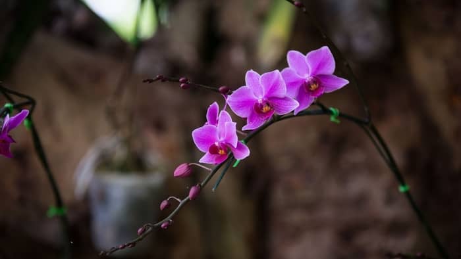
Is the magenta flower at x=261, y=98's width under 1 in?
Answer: nope
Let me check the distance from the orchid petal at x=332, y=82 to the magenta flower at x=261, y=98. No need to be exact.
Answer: 3 in
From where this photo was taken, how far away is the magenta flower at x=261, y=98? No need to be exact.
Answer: 25 in
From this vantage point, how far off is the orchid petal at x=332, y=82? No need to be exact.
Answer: 26 in
